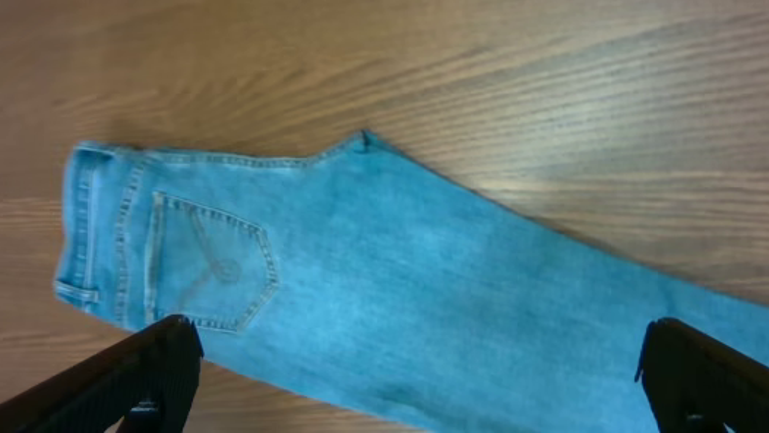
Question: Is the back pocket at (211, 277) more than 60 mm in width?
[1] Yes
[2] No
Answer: 1

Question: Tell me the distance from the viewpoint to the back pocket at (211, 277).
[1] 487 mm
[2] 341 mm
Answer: 1

